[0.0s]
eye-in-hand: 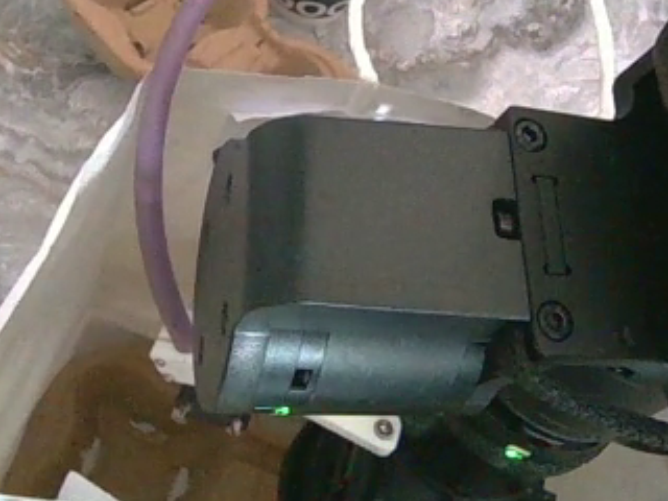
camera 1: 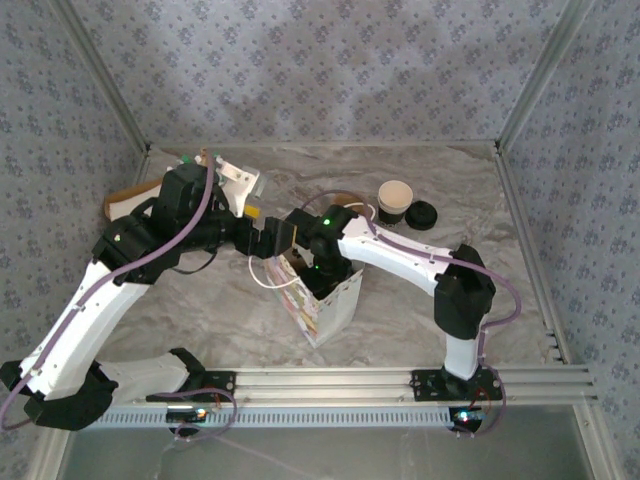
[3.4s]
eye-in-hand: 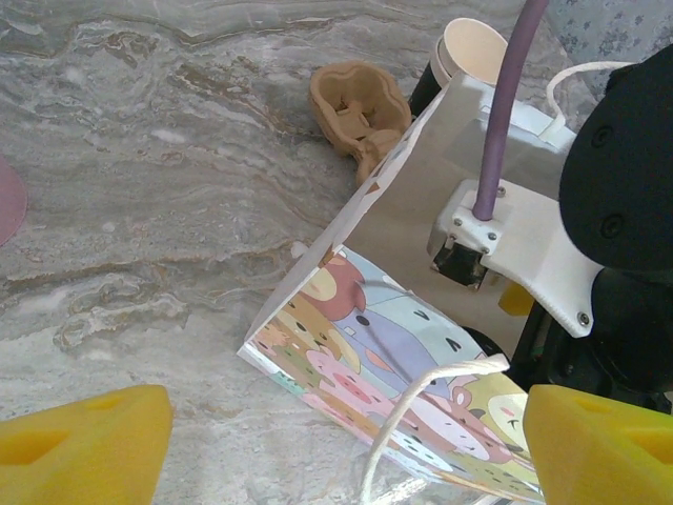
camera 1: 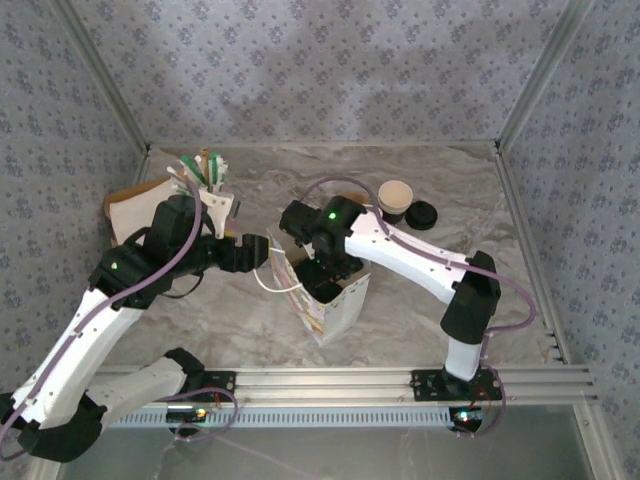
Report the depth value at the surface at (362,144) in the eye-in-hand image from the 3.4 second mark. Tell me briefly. About 43.1 centimeters from the camera.
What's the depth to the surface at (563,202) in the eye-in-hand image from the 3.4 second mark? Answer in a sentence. The surface at (563,202) in the eye-in-hand image from the 3.4 second mark sits about 11.3 centimeters away.
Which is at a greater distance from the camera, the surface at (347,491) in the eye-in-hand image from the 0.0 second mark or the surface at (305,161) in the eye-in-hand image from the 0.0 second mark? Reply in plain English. Farther: the surface at (347,491) in the eye-in-hand image from the 0.0 second mark
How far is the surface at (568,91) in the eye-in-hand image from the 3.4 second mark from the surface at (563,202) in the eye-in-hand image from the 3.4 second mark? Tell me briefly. Around 68.3 centimeters, point to point.
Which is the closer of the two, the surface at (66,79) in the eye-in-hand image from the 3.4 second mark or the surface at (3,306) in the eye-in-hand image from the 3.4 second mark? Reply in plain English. Going with the surface at (3,306) in the eye-in-hand image from the 3.4 second mark.
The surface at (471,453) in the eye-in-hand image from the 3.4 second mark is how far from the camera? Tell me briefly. 21.7 centimeters or so.
